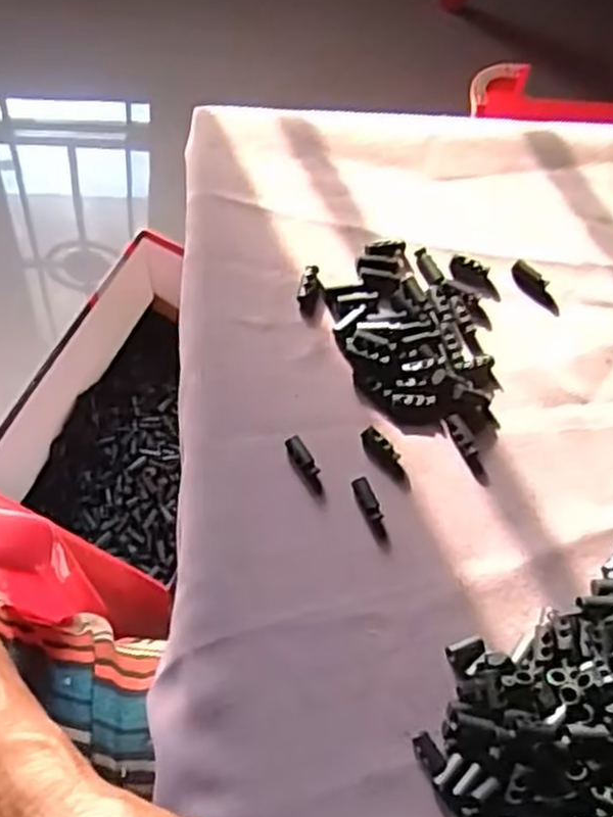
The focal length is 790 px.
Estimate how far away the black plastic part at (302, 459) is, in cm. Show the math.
Opposite edges: (288, 438), (318, 484)
Physical size ≈ 3.0 cm
Size in the image = sqrt((318 - 288)^2 + (484 - 438)^2) = 55 px
Distance = focal length * physical size / size in the image = 790 * 3.0 / 55 = 43.1 cm
